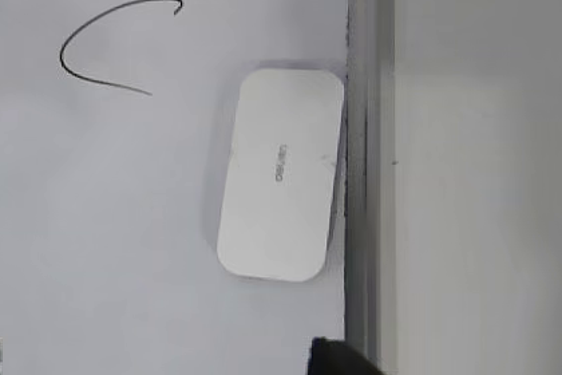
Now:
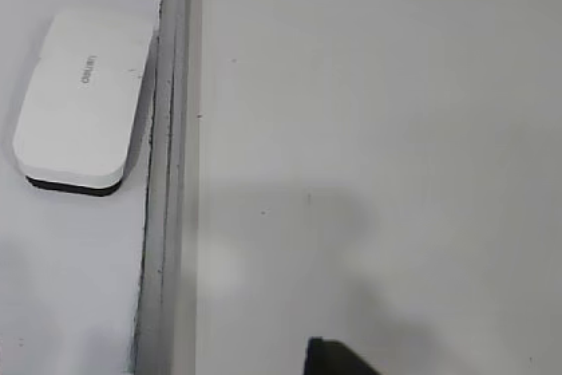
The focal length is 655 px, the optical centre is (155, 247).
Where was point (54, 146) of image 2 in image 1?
[255, 253]
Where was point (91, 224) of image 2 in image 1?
[294, 313]
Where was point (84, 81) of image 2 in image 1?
[278, 178]
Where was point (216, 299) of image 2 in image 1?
out of view
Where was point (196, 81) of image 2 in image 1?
[390, 122]
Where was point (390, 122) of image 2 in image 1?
out of view
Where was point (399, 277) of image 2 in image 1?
out of view
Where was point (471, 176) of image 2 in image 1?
out of view
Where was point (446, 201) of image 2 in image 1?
out of view
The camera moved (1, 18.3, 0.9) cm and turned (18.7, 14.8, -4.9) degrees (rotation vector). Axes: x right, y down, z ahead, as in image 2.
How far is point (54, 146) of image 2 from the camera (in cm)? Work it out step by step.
Same point in image 1: (255, 253)
Lens distortion: small
With the camera's turn undone = (255, 253) rotated by (-18.7, -14.8, 4.9) degrees = (74, 477)
Parallax in y = 477 - 146 = 331 px
Pixels from centre = 477 - 247 = 230 px
Depth = (focal length * move down - pixels from centre * move ahead) / parallax = (655 * 18.3 - 230 * 0.9) / 331 = (11986.5 - 207) / 331 = 11779.5 / 331 = 35.6 cm
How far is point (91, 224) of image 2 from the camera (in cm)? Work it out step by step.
Same point in image 1: (294, 313)
Lens distortion: small
With the camera's turn undone = (294, 313) rotated by (-18.7, -14.8, 4.9) degrees = (110, 547)
Parallax in y = 547 - 224 = 323 px
Pixels from centre = 547 - 247 = 300 px
Depth = (focal length * move down - pixels from centre * move ahead) / parallax = (655 * 18.3 - 300 * 0.9) / 323 = (11986.5 - 270) / 323 = 11716.5 / 323 = 36.3 cm
